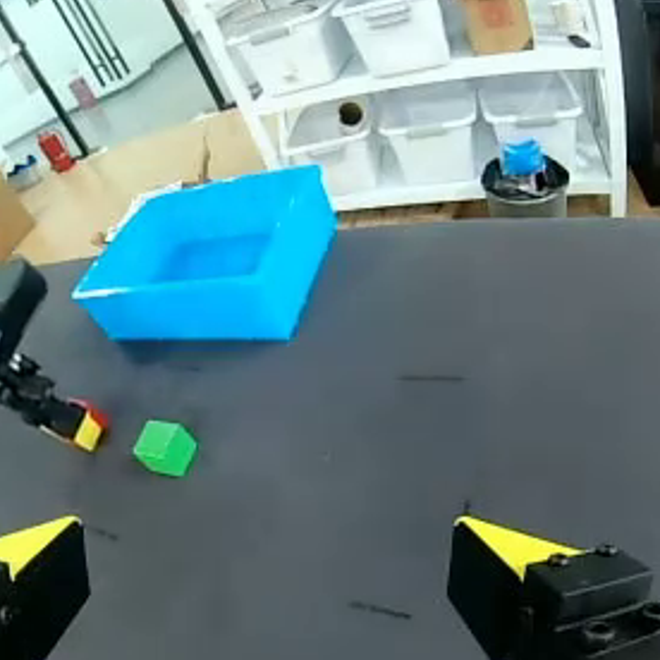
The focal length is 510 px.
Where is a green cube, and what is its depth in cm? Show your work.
Position in the image: (166, 445)
Edge pixels: (140, 436), (195, 460)
Size in pixels = sqrt((195 - 140)^2 + (460 - 436)^2) = 60 px
Physical size ≈ 4.4 cm
Distance from the camera = focal length * physical size / size in pixels = 510 * 4.4 / 60 = 37.4 cm
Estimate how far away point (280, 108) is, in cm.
142.1
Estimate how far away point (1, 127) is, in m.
3.983
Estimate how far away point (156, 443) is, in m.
0.355
